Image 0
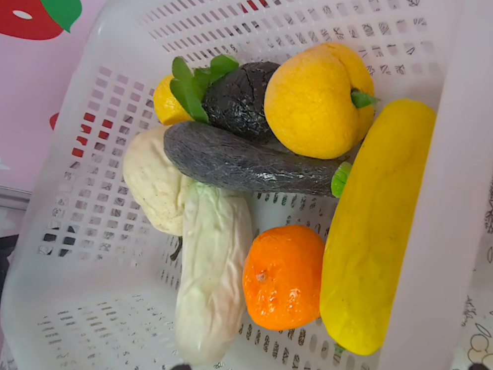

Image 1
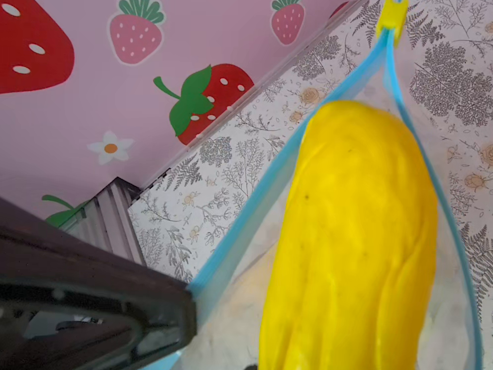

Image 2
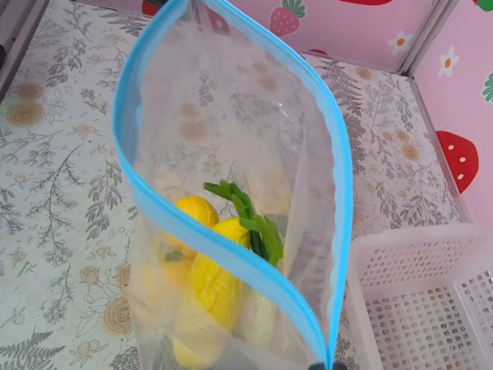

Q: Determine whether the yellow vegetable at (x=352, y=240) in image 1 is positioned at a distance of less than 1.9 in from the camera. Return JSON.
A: {"estimate": false}
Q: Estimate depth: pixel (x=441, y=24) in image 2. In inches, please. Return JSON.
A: {"estimate_in": 26.9}
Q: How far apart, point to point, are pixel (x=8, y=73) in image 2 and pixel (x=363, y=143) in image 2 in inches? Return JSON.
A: {"estimate_in": 21.4}
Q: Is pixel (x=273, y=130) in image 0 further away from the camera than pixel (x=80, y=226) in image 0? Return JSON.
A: {"estimate": false}
